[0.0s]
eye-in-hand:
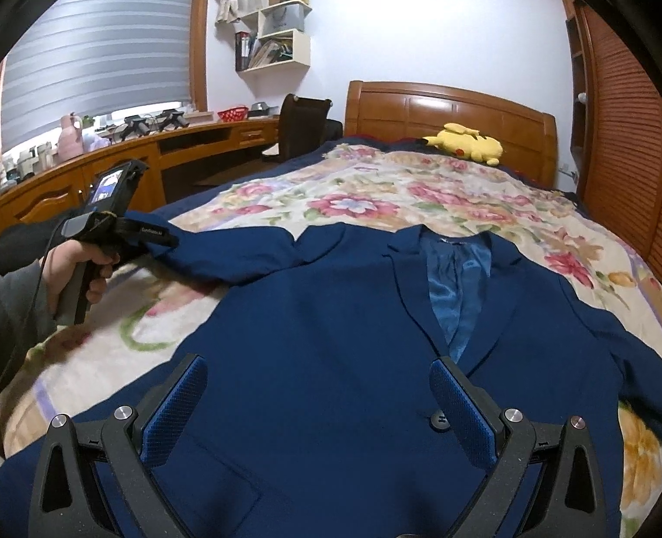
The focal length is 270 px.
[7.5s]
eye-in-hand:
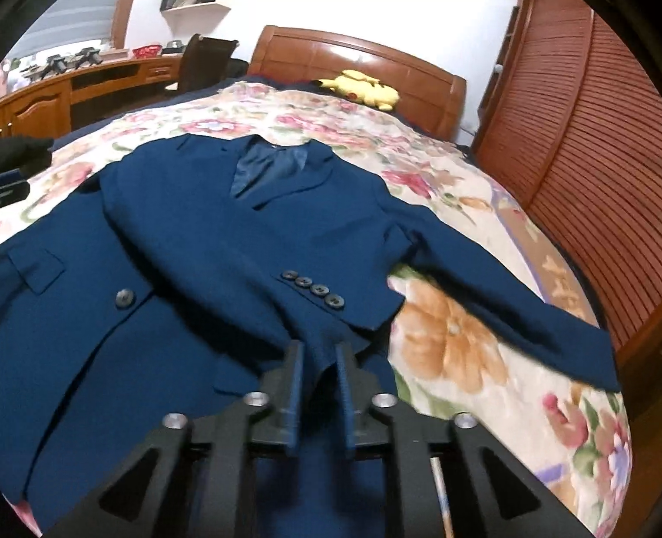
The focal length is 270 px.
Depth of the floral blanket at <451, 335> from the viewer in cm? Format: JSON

{"result_cm": 25.5}

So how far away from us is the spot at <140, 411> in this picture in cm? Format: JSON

{"result_cm": 11.0}

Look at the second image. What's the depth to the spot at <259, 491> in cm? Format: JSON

{"result_cm": 10.2}

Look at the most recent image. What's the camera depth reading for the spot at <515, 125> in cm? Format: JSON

{"result_cm": 94.1}

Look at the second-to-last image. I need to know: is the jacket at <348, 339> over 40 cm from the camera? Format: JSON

{"result": false}

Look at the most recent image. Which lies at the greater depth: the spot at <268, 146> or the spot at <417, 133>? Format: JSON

{"result": "spot at <417, 133>"}

